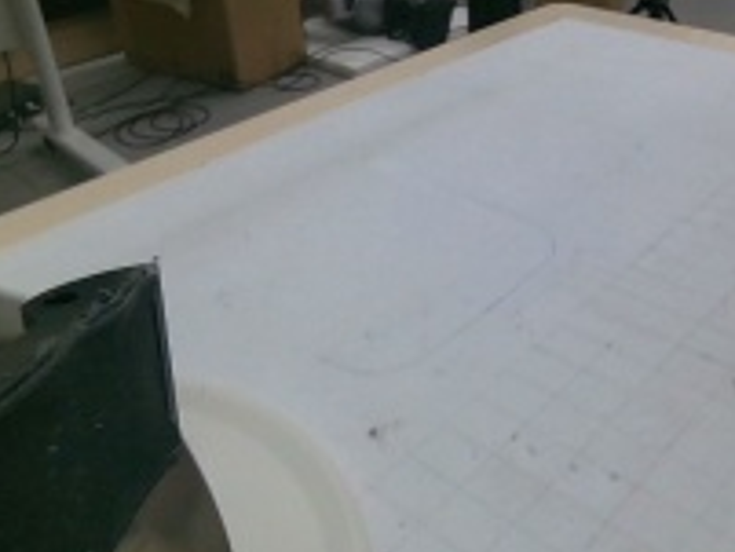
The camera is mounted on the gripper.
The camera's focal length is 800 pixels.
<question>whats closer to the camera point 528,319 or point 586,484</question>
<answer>Point 586,484.</answer>
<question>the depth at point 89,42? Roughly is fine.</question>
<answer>271 centimetres.</answer>
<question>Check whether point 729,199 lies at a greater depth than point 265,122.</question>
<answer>No.</answer>
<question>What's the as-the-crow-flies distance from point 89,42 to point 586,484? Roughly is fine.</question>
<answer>275 centimetres.</answer>
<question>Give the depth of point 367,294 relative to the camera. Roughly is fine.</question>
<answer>38 centimetres.</answer>
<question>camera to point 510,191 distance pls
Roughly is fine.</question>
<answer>45 centimetres.</answer>
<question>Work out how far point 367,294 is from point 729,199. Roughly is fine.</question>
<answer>21 centimetres.</answer>
